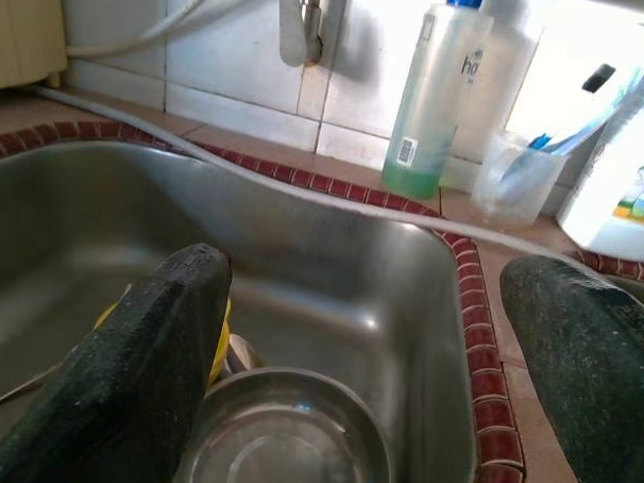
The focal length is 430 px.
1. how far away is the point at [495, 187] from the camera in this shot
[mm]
about 399 millimetres
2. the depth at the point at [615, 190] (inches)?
about 14.8 inches
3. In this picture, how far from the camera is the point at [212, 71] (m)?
about 0.480 metres
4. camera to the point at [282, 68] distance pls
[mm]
about 463 millimetres
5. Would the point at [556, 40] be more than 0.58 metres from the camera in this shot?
nope
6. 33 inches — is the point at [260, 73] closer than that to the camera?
yep
